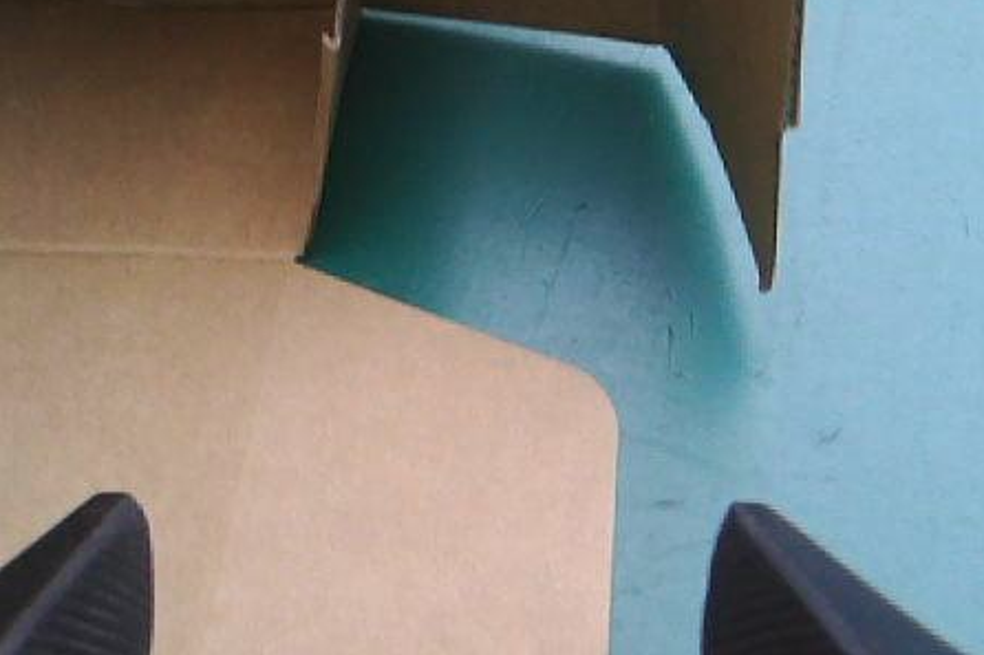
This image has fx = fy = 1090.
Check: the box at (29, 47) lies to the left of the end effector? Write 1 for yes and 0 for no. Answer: 1
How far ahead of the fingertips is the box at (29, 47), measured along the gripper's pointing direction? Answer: That'd be 275 millimeters.
